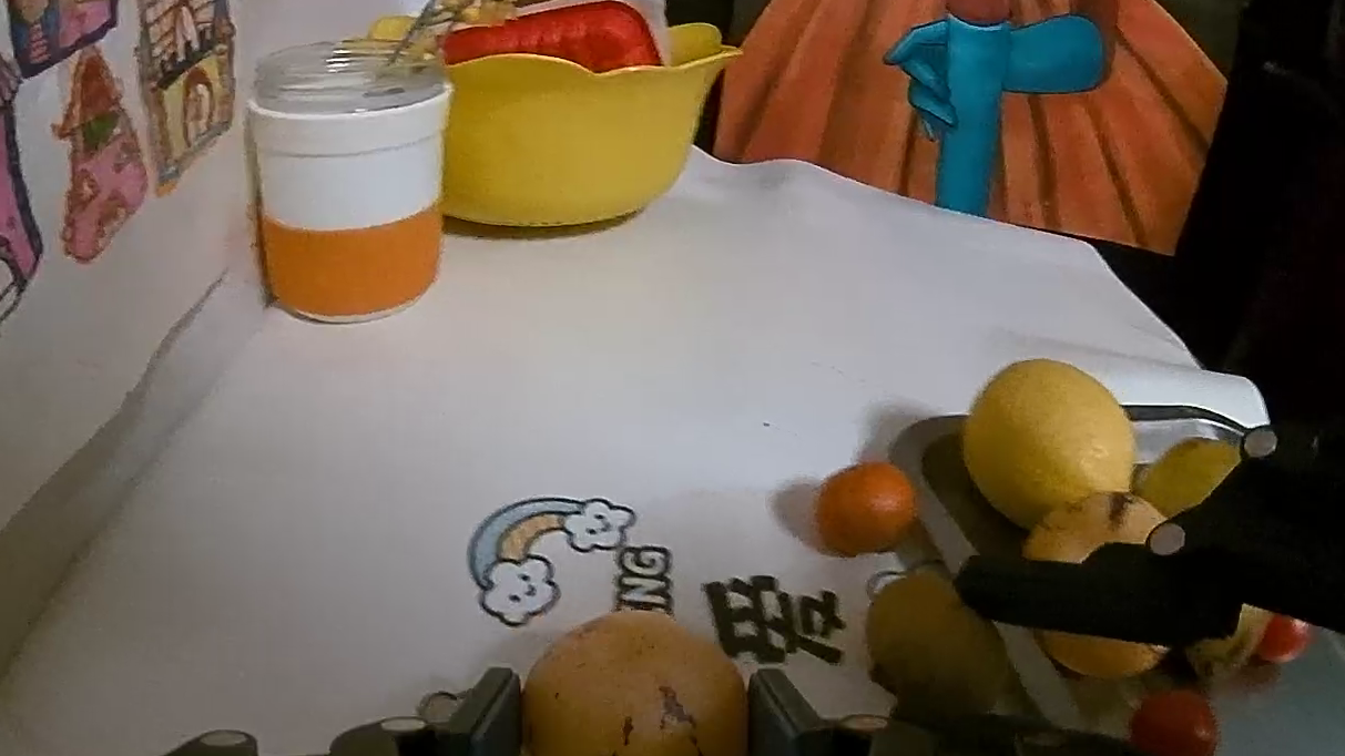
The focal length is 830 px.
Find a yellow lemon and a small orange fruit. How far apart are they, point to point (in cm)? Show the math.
Yellow lemon: pixel (1047, 442), depth ≈ 21.8 cm
Small orange fruit: pixel (864, 508), depth ≈ 22.0 cm
Difference in the image plane ≈ 6.0 cm
Depth difference = 22.0 - 21.8 = 0.2 cm
Total distance = √(difference in the image plane² + depth difference²) = √(6.0² + 0.2²) = 6.0 cm
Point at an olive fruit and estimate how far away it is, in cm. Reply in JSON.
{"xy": [935, 647], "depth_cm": 15.6}
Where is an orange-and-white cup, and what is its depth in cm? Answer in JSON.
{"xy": [348, 210], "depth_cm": 28.5}
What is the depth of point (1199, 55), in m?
0.649
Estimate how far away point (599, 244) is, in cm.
39.7
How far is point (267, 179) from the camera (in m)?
0.278
